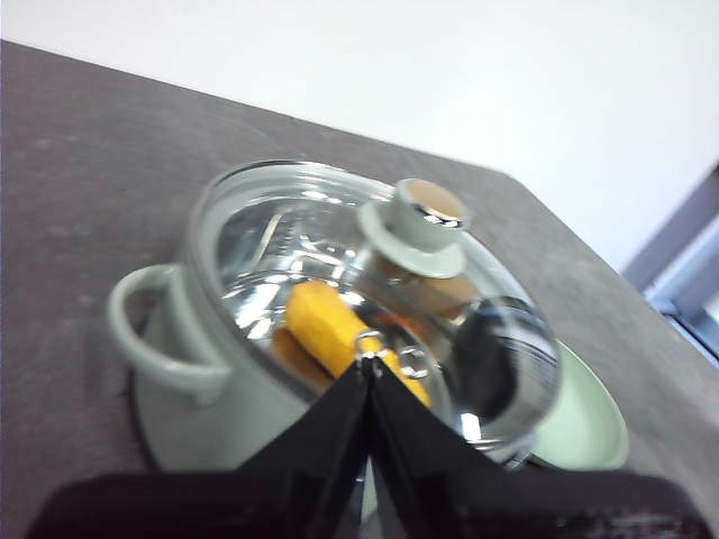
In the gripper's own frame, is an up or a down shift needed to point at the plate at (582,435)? down
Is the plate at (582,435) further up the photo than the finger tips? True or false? false
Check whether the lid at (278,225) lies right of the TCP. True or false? false
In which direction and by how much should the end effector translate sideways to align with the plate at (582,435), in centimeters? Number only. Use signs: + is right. 20.7
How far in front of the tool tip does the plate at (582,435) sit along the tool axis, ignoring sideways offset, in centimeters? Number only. 29.2
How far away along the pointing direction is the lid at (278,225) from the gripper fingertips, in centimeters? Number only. 23.7
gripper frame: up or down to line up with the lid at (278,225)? down
